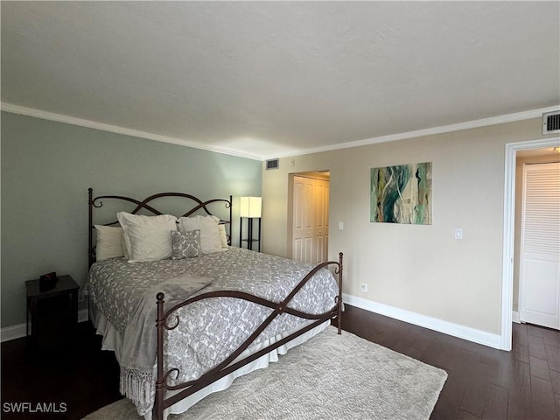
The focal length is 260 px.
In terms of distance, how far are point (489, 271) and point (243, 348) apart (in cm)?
277

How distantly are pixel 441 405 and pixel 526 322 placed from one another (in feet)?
8.31

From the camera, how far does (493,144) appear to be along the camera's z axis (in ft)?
9.45

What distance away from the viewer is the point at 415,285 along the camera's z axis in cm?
342

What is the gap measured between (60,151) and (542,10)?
4.26m

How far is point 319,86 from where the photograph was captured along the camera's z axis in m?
2.20

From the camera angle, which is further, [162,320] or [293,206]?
[293,206]

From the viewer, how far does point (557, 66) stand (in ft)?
6.07

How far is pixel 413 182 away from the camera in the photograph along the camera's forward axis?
3.45 meters

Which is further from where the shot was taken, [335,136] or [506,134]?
[335,136]

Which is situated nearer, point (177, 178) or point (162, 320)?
point (162, 320)

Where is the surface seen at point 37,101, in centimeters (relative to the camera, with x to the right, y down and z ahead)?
(-244, -109, 265)

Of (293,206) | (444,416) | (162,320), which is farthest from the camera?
(293,206)

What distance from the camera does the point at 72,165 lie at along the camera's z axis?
3143 millimetres

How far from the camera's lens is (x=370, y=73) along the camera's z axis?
198cm

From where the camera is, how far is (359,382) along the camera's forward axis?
2174 millimetres

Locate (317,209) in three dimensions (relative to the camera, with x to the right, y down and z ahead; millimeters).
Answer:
(787, -9, 5582)

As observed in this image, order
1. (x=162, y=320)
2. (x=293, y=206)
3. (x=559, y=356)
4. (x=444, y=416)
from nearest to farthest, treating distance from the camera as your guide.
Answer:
(x=162, y=320)
(x=444, y=416)
(x=559, y=356)
(x=293, y=206)

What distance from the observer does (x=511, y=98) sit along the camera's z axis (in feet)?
7.81

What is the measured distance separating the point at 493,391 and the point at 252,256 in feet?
8.42

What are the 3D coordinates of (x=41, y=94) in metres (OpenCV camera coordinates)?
(-2.24, -1.08, 2.48)

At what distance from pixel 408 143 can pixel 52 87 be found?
12.8 ft

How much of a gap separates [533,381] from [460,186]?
6.33ft
